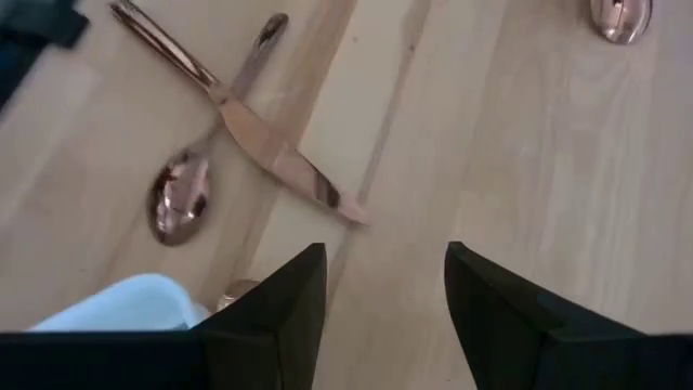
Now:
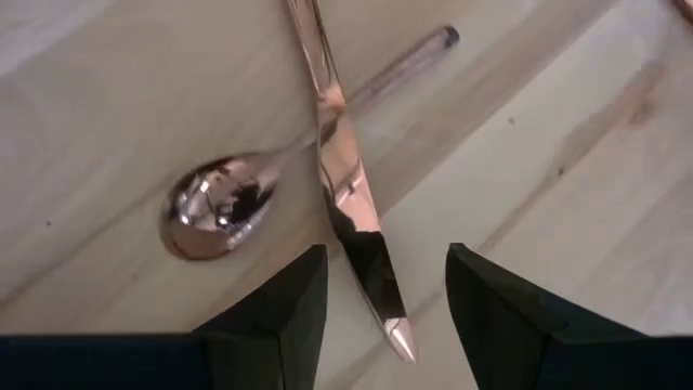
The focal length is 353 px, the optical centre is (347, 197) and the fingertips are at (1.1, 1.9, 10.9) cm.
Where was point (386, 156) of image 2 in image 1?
[279, 111]
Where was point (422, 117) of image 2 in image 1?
[292, 72]
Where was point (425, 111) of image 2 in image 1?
[290, 68]
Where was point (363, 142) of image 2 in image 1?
[258, 110]
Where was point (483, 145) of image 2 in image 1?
[344, 65]
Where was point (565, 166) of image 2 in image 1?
[414, 42]
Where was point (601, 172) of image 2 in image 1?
[443, 32]
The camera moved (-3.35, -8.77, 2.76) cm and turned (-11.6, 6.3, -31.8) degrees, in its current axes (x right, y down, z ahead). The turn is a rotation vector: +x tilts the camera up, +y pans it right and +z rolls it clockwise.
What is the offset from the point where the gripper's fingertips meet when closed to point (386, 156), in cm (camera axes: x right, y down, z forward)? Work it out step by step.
In image 1: (279, 111)
Lens distortion: small
With the camera's turn undone = (279, 111) rotated by (11.6, -6.3, 31.8) degrees = (315, -6)
Parallax in y = -6 - 156 = -162 px
Pixels from centre = -6 - 197 = -203 px
Depth = (focal length · move down - pixels from centre · move ahead) / parallax = (353 · (-8.77) - (-203) · 2.76) / (-162) = (-3095.81 - (-560.28)) / (-162) = -2535.53 / (-162) = 15.7 cm
Right of the camera = (x - centre x) · depth / focal length = (386 - 347) · 15.7 / 353 = 1.7 cm
Down from the camera = (y - centre y) · depth / focal length = (156 - 197) · 15.7 / 353 = -1.8 cm
Offset = (right, down, depth) - fingertips = (1.7, -1.8, 15.7) - (1.1, 1.9, 10.9) = (0.6, -3.7, 4.8) cm
Would closing now pinch that exact spot? no
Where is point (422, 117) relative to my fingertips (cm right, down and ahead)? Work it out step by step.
In image 1: (292, 72)
Lens distortion: small
With the camera's turn undone = (292, 72) rotated by (11.6, -6.3, 31.8) degrees = (350, -38)
Parallax in y = -38 - 117 = -155 px
Pixels from centre = -38 - 197 = -235 px
Depth = (focal length · move down - pixels from centre · move ahead) / parallax = (353 · (-8.77) - (-235) · 2.76) / (-155) = (-3095.81 - (-648.6)) / (-155) = -2447.21 / (-155) = 15.8 cm
Right of the camera = (x - centre x) · depth / focal length = (422 - 347) · 15.8 / 353 = 3.4 cm
Down from the camera = (y - centre y) · depth / focal length = (117 - 197) · 15.8 / 353 = -3.6 cm
Offset = (right, down, depth) - fingertips = (3.4, -3.6, 15.8) - (1.1, 1.9, 10.9) = (2.3, -5.5, 4.9) cm
Would closing now pinch that exact spot? no
